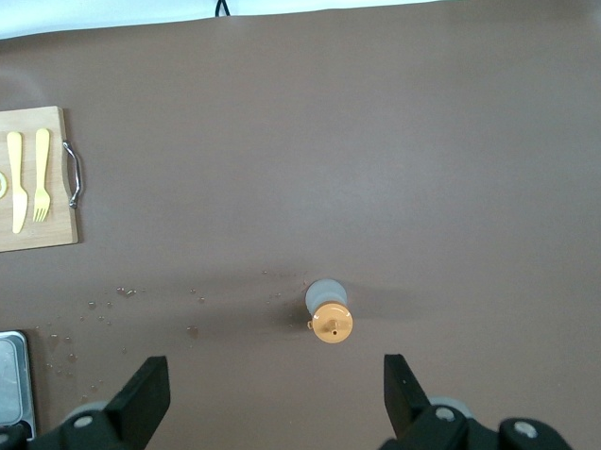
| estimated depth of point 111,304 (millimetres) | 643 |
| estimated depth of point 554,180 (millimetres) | 628 |
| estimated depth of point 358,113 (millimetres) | 635 |
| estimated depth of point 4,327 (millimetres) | 645 |
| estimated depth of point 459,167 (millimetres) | 632 |
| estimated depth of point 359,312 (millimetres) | 635 |
